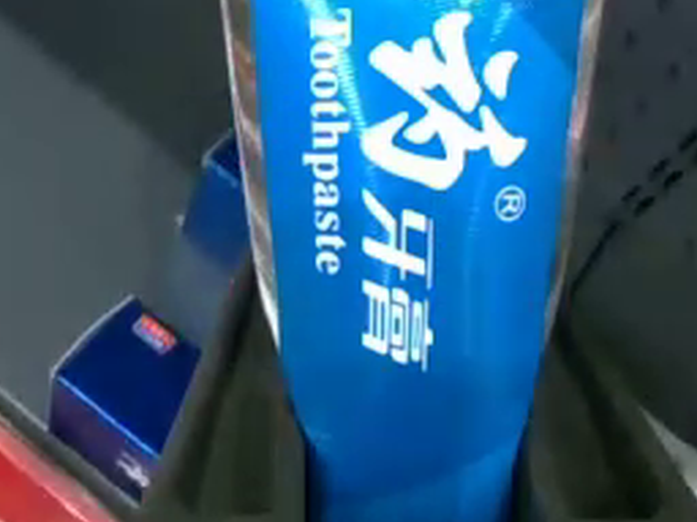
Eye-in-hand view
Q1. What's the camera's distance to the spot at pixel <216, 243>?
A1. Roughly 37.3 centimeters

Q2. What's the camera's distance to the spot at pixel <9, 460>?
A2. Roughly 31.2 centimeters

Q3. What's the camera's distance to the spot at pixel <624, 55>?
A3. Roughly 44.0 centimeters

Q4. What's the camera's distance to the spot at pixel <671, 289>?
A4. Roughly 46.9 centimeters

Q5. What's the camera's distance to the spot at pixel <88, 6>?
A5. Roughly 43.9 centimeters

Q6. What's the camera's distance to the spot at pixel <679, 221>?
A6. Roughly 46.8 centimeters

